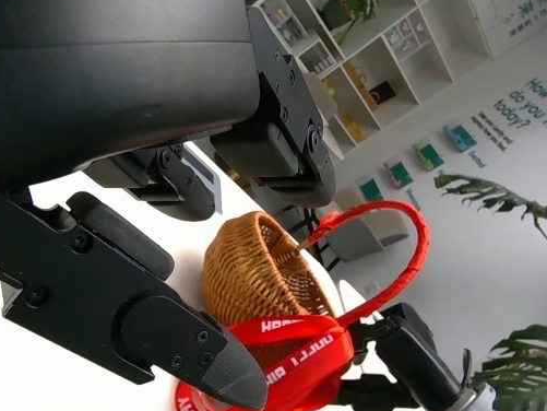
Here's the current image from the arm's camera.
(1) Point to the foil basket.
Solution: Not in view.
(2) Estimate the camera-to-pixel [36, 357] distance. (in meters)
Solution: 0.25 m.
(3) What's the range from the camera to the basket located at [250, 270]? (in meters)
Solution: 0.40 m.
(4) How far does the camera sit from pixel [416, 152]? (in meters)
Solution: 3.73 m.
